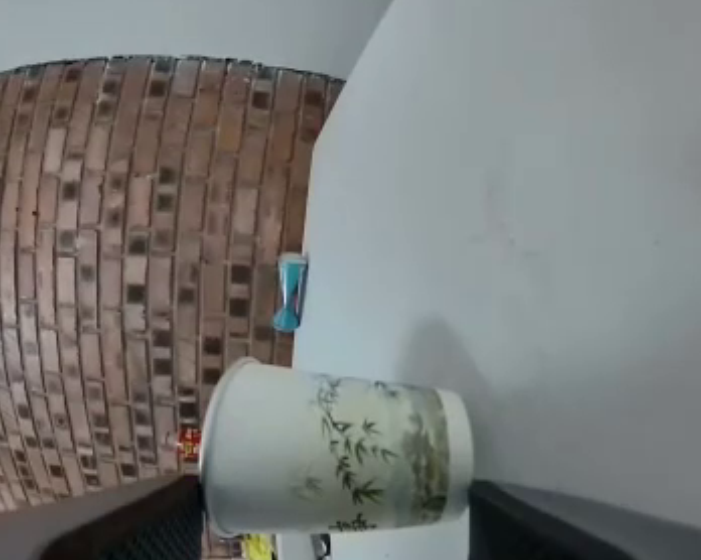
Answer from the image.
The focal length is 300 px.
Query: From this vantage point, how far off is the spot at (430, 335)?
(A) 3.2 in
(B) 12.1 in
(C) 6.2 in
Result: (C) 6.2 in
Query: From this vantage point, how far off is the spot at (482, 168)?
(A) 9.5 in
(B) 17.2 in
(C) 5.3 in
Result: (C) 5.3 in
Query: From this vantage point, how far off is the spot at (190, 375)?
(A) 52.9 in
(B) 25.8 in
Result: (B) 25.8 in
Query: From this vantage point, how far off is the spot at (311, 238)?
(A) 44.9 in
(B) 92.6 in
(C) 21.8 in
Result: (C) 21.8 in
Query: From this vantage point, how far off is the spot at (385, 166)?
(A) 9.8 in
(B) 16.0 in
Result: (A) 9.8 in
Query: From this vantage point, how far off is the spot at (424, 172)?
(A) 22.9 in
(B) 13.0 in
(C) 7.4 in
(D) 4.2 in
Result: (C) 7.4 in
